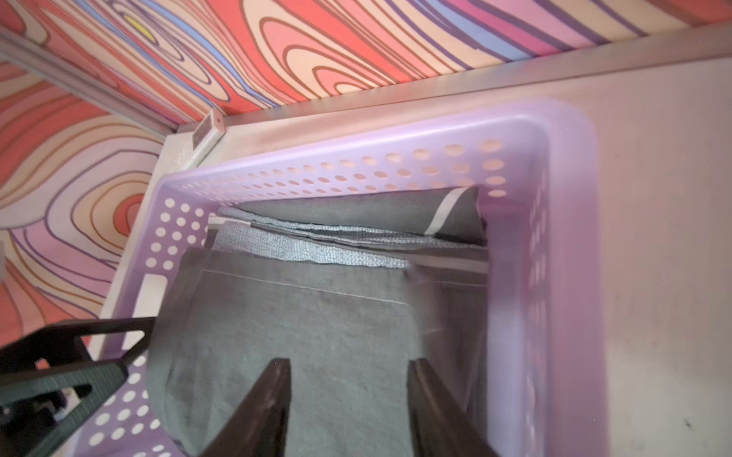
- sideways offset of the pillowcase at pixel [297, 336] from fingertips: left by 1.8 inches
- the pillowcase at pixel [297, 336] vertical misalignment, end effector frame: down by 2.6 inches
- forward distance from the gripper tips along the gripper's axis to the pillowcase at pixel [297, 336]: 3.0 inches
